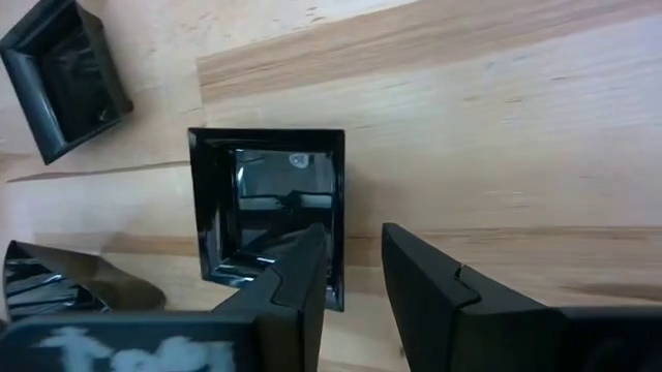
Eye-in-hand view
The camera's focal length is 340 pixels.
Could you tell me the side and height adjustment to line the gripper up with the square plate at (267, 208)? Move the gripper 0.035 m to the left and 0.001 m up.
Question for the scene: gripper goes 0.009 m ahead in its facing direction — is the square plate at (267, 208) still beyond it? Yes
